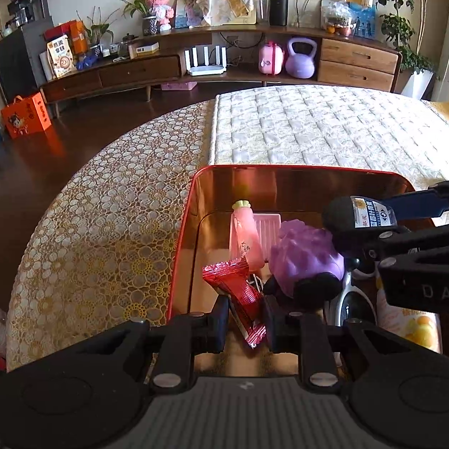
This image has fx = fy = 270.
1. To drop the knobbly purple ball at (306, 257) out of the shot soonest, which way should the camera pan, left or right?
left
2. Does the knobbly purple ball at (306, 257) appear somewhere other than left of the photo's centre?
yes
